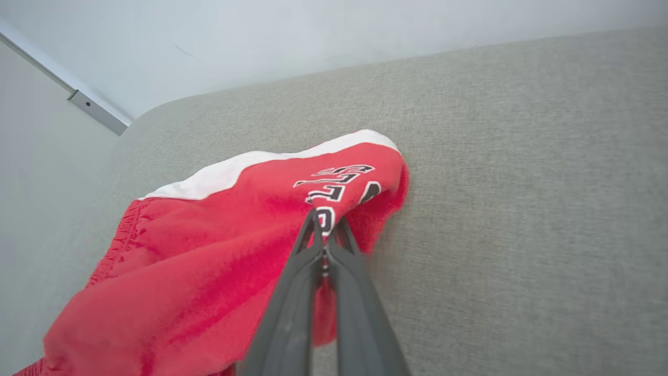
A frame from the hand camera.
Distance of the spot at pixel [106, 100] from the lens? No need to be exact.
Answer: Close to 77 cm.
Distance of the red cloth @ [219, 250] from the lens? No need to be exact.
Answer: Close to 14 cm.
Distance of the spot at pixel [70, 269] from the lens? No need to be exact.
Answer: Close to 28 cm.
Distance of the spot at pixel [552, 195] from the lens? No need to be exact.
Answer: Close to 13 cm.
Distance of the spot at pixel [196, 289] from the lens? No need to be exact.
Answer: Close to 14 cm.
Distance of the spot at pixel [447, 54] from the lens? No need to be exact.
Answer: Close to 24 cm.
